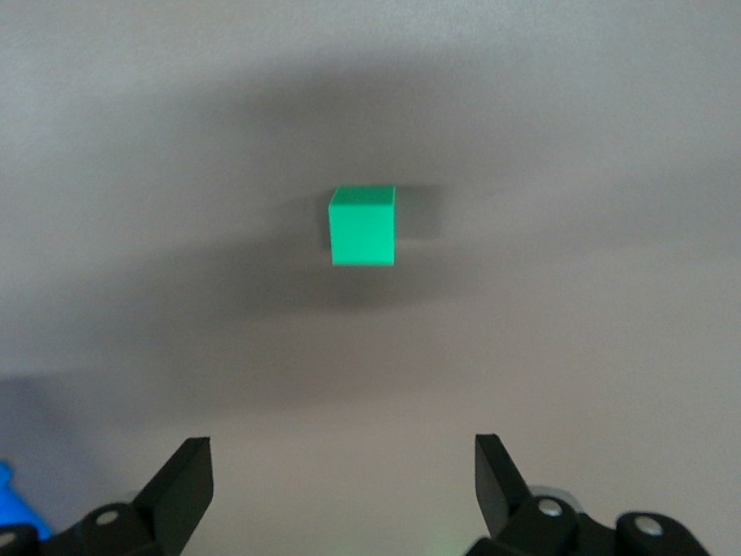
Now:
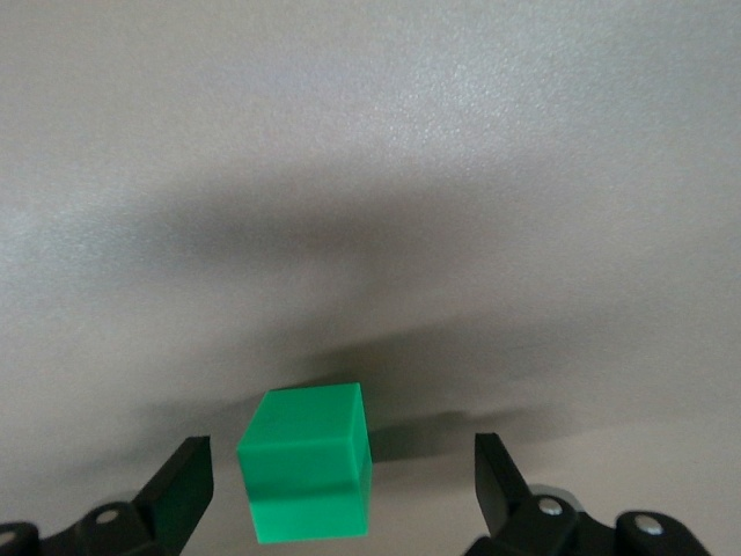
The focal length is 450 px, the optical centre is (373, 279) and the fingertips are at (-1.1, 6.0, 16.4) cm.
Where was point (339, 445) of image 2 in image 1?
[384, 209]
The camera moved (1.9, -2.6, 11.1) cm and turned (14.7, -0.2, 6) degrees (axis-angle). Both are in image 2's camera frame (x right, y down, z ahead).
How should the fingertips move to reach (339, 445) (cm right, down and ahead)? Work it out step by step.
Same point in image 1: (384, 209)
Lens distortion: small
Without the rotation = (384, 209) rotated by (-14.7, 0.2, -6) degrees = (384, 324)
Parallax in y = 324 - 445 = -121 px
Pixels from centre = 324 - 279 = 45 px
Depth = (focal length · move down - pixels from centre · move ahead) / parallax = (450 · (-2.6) - 45 · 11.1) / (-121) = (-1170 - 499.5) / (-121) = -1669.5 / (-121) = 13.8 cm
Right of the camera = (x - centre x) · depth / focal length = (339 - 373) · 13.8 / 450 = -1.0 cm
Down from the camera = (y - centre y) · depth / focal length = (445 - 279) · 13.8 / 450 = 5.1 cm
From the fingertips = (right, down, depth) - fingertips = (-1.0, 5.1, 13.8) - (-1.1, 6.0, 16.4) = (0.1, -0.9, -2.6) cm
Between the fingers? maybe
